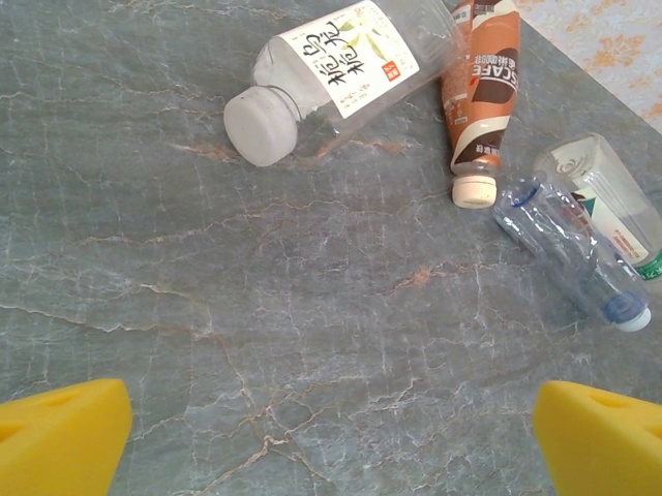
When adding a border on one side to centre the brown-label bottle near x=481, y=92, which side is left without a border, right or left?
left
Suppose a calibration error shifted a marker from the white-label bottle near x=331, y=79 to the brown-label bottle near x=481, y=92. In which direction is the shift, right or left?
right
